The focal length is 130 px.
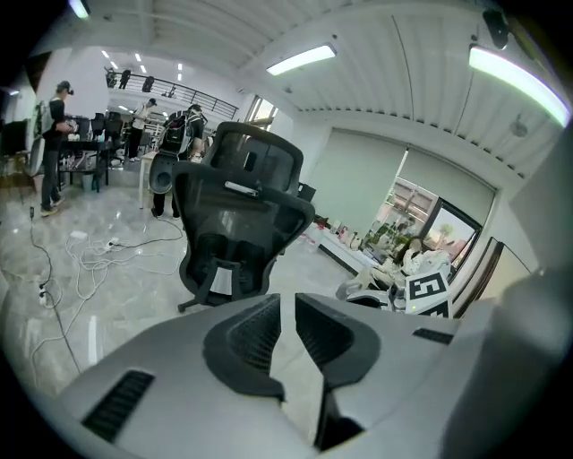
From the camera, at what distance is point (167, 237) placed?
4.351ft

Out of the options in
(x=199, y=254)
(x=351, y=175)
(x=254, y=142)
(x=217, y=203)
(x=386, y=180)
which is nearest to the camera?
(x=254, y=142)

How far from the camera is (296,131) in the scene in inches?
126.01

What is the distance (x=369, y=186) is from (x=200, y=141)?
2924mm

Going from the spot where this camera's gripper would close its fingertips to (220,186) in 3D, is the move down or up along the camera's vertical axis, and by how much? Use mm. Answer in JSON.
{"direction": "up", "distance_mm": 174}

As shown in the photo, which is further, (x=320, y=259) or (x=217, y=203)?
(x=320, y=259)

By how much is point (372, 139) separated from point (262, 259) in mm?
3096

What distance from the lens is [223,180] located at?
34.8cm

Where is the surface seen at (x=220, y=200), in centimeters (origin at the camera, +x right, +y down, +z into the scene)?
(-22.8, -9.8, 43.9)

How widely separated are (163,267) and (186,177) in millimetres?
1161

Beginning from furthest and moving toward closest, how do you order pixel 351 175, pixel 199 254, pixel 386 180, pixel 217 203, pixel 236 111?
1. pixel 236 111
2. pixel 351 175
3. pixel 386 180
4. pixel 199 254
5. pixel 217 203

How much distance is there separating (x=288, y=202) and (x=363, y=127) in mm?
3013

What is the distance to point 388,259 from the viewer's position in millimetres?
2125

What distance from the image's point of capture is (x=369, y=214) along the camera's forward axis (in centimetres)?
239.5

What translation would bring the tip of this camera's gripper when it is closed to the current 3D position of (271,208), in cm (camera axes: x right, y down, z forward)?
(-5.9, -12.4, 35.7)

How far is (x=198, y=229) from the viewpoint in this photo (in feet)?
1.708

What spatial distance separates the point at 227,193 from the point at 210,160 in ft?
0.407

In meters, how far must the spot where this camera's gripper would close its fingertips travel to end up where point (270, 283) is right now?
1.461

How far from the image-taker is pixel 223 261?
20.19 inches

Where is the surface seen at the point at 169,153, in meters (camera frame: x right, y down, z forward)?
(-1.316, -0.845, 1.129)

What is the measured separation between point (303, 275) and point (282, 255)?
446 millimetres

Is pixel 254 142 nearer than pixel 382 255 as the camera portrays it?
Yes

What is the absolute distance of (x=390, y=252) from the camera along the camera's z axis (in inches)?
92.29

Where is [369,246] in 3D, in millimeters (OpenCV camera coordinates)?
(1807, 384, 2669)

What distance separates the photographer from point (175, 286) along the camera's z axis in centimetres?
91.2

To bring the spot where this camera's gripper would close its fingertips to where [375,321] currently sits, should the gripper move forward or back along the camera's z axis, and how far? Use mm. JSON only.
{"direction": "back", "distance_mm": 53}

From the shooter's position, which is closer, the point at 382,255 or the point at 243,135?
the point at 243,135
